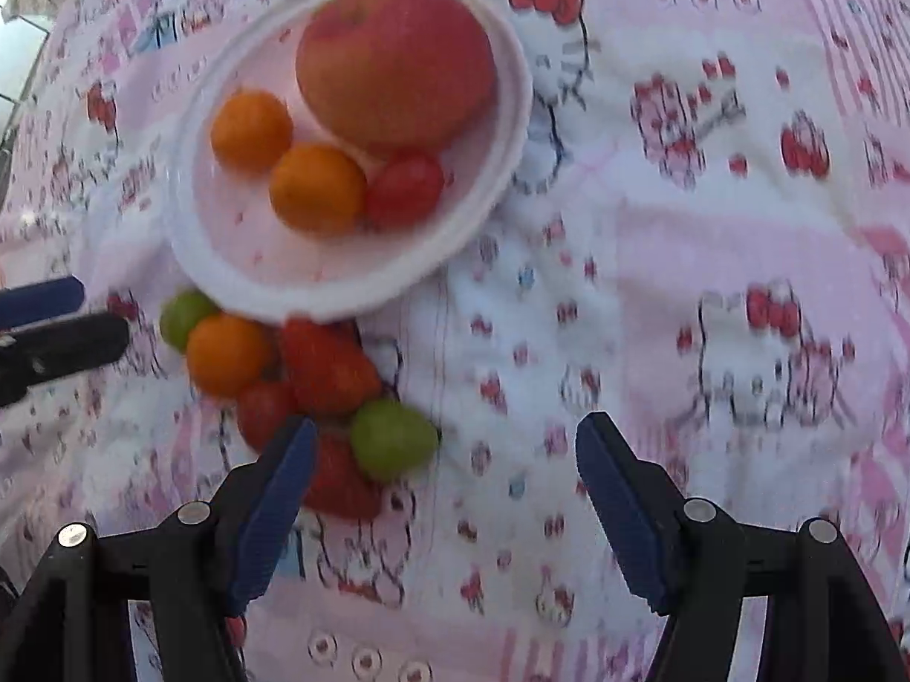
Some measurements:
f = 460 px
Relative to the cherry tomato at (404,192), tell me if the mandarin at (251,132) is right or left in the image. left
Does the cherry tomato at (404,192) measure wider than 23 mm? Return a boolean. true
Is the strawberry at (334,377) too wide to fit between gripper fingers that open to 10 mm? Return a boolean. true
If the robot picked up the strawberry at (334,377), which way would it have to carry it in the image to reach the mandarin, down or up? up
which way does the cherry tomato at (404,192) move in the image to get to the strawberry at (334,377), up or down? down
